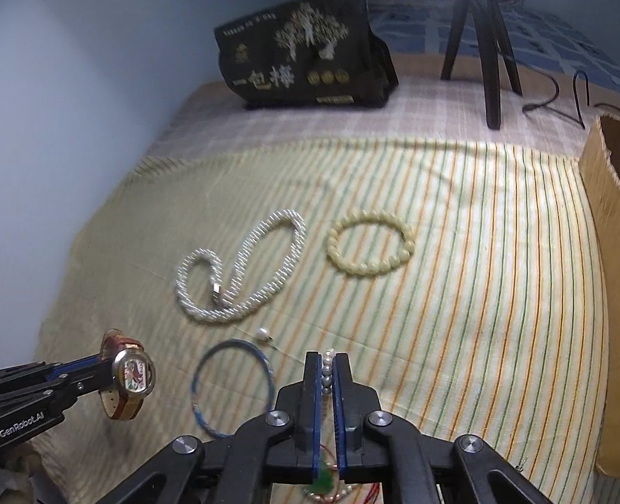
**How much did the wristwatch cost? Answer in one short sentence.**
The photo can't tell us the watch's price.

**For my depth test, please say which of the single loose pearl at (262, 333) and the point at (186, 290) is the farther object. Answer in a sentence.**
That would be the point at (186, 290).

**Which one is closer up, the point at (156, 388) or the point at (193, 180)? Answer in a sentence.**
It looks like the point at (156, 388) is nearer.

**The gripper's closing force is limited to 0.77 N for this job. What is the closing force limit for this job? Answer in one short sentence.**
The closing force limit is 0.77 N.

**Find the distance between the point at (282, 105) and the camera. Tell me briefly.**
15.0 in, roughly.

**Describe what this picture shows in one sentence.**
A black gripper reaches over a striped cloth laid out with jewelry, while a second gripper at the left holds a wristwatch and a black printed bag sits at the back.

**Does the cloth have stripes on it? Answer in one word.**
Yes

